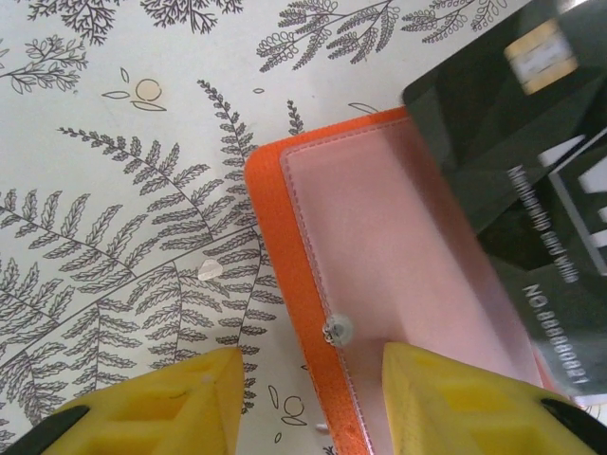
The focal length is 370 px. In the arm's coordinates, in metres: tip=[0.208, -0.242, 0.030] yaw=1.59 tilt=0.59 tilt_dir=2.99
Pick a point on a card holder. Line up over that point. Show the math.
Card holder: pixel (376, 253)
Where the gripper would land: (311, 358)
Offset right in the picture: about 0.018 m
Offset up in the picture: about 0.028 m
Picture right, in the arm's axes = (cos(yaw), sin(yaw)) = (cos(1.59), sin(1.59)) = (-0.019, 1.000)
Picture up, in the arm's axes = (-sin(yaw), cos(yaw)) = (-1.000, -0.019)
Move = offset right * picture right + offset up * picture up = 0.018 * (-0.019, 1.000) + 0.028 * (-1.000, -0.019) = (-0.028, 0.017) m
New position = tip + move = (0.208, -0.242) + (-0.028, 0.017) = (0.180, -0.225) m
Distance to move = sqrt((-0.028)^2 + 0.017^2) = 0.033 m
Already lined up (within 0.02 m)? 0.033 >= 0.02, so no
